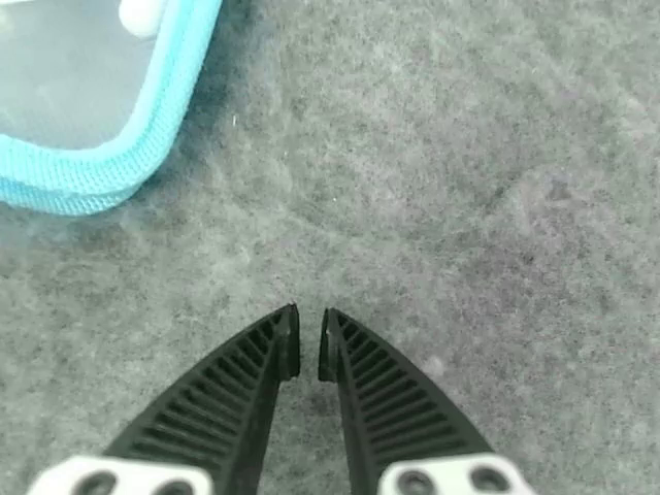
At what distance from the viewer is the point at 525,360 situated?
14.8cm

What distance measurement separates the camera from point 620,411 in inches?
5.98

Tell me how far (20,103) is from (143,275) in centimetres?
6.0

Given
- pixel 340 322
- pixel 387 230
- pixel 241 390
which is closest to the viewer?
pixel 241 390

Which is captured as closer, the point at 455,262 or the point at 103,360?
the point at 103,360

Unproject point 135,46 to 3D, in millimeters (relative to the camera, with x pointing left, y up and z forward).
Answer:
(61, 60, 138)

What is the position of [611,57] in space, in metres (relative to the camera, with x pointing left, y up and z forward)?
(-0.097, 0.069, 0.167)

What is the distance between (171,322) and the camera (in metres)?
0.131

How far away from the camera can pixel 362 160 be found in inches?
5.77

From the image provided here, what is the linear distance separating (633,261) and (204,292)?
0.142m

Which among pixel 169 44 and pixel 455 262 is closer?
pixel 169 44

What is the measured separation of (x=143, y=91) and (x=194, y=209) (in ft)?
0.112

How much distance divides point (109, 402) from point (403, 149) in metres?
0.113

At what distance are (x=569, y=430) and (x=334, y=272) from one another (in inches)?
3.55

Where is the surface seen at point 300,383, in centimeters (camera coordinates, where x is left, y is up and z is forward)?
(1.1, -3.9, 13.5)

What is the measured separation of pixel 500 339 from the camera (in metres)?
0.147

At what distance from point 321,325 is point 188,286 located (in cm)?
4.0

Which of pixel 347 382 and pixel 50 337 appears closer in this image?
pixel 347 382

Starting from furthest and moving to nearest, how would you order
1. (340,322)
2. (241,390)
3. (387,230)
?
1. (387,230)
2. (340,322)
3. (241,390)

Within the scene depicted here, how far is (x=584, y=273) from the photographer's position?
0.510 feet

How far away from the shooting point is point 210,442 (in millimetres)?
81

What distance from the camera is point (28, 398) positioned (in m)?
0.123

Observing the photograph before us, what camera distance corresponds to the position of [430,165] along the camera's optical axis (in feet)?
0.493
